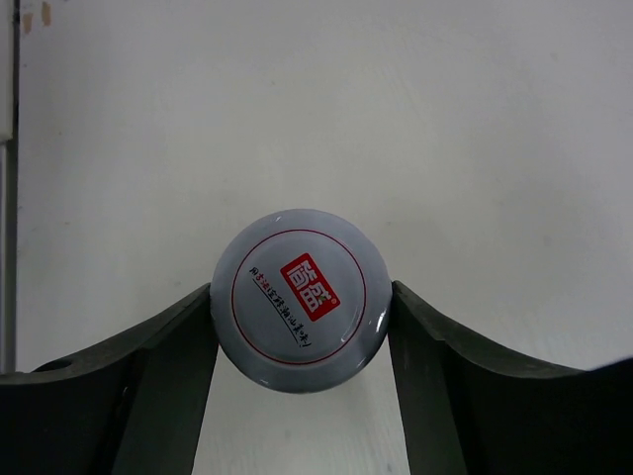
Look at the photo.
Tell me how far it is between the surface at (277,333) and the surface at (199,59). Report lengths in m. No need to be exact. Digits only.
0.27

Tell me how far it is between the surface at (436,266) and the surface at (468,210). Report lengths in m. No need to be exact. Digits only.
0.04

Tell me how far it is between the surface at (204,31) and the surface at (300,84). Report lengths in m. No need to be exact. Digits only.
0.10

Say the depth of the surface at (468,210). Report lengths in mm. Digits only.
240

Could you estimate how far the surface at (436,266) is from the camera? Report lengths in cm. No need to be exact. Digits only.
23

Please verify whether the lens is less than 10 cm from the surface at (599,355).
no

